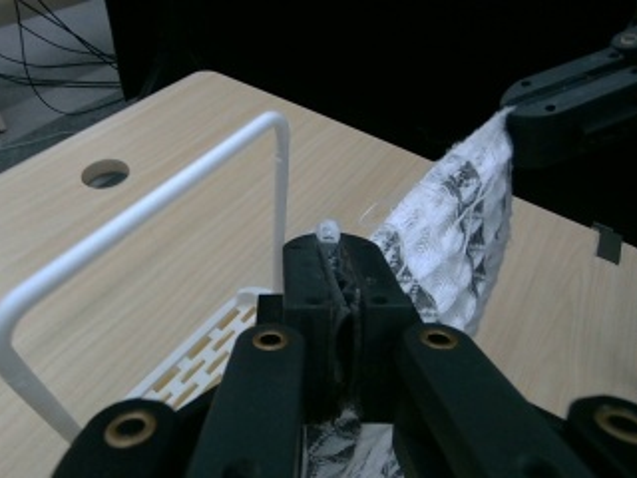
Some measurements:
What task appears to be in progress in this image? Robotic grippers appear to be handling a cloth beside a white rack.
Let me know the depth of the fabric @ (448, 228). 5.6 in
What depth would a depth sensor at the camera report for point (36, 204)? 15.9 in
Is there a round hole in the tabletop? Yes, there is one.
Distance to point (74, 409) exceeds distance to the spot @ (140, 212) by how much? 5.3 in
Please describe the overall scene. A black robotic gripper extends over a light wood-grain table, with a white and dark patterned cloth stretching up to another black gripper at the upper right. A white frame with a slotted base stands on the left side of the table. The background is mostly dark, with several black cables visible in the upper left corner.
